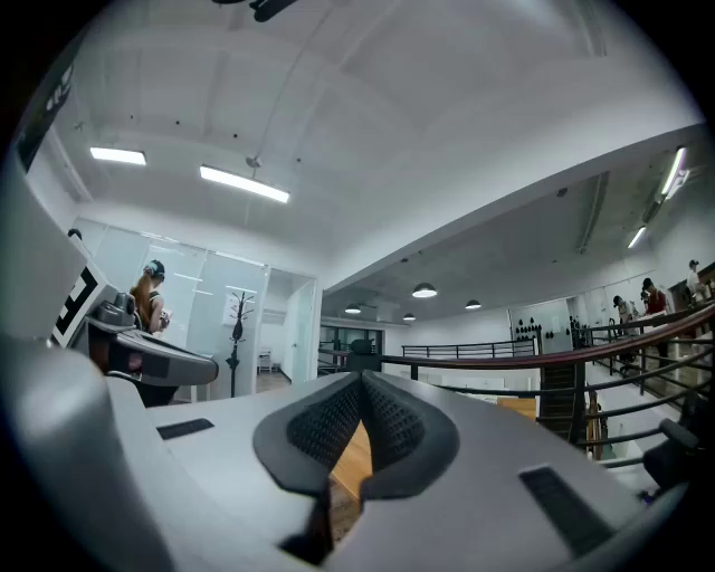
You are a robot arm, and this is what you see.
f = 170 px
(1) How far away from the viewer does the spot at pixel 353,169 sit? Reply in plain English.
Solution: Approximately 2.89 m.
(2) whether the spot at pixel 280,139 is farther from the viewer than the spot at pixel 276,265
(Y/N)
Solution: N
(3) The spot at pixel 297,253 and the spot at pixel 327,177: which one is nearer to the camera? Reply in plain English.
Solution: That would be the spot at pixel 327,177.
